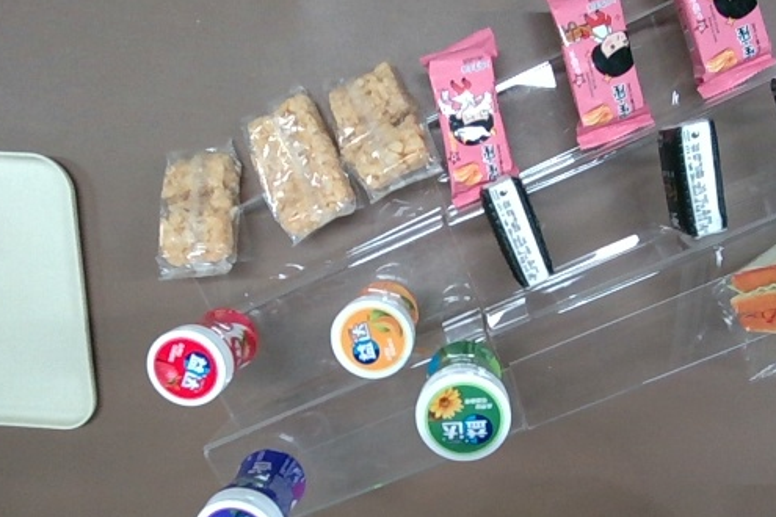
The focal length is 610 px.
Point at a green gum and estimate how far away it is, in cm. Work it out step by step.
Position in the image: (463, 408)
Opposite edges: (414, 417), (505, 388)
Size in pixels = √((505 - 414)² + (417 - 388)²) = 96 px
Actual size ≈ 5.5 cm
Distance = focal length × actual size / size in pixels = 610 × 5.5 / 96 = 34.9 cm
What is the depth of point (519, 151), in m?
0.52
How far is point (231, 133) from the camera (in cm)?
53.3
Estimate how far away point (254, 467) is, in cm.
41.8
